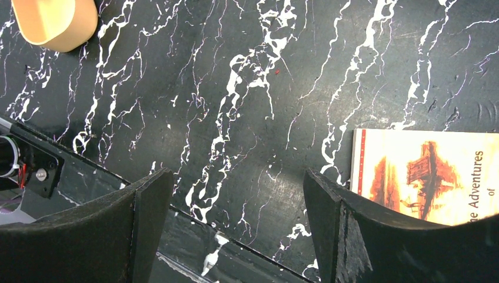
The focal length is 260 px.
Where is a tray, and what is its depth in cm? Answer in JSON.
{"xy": [56, 20], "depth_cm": 38.4}
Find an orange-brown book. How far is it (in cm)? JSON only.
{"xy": [429, 177], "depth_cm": 24.3}
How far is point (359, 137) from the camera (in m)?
0.257
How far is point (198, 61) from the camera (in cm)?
32.9
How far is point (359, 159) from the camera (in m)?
0.259
